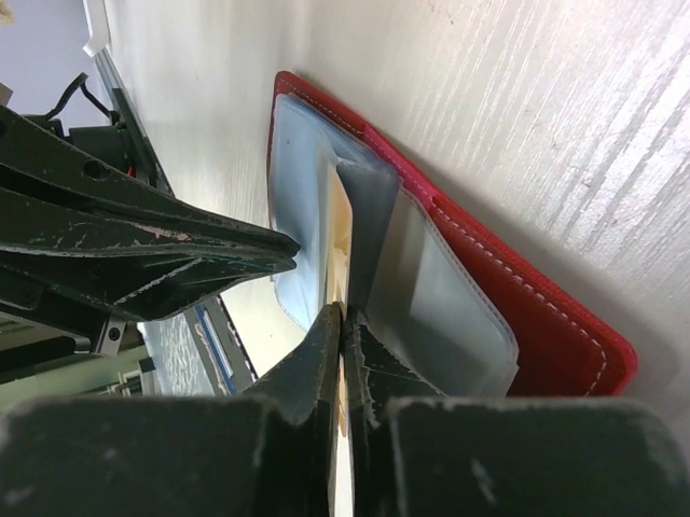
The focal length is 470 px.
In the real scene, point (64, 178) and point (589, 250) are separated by 16.9 cm, point to point.
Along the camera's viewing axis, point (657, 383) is 8.6 cm out.
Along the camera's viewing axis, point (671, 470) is 3.1 cm out.
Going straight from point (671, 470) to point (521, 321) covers 7.9 cm.
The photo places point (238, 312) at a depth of 32.2 cm.
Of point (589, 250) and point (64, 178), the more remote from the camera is point (64, 178).
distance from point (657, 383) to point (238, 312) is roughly 27.1 cm
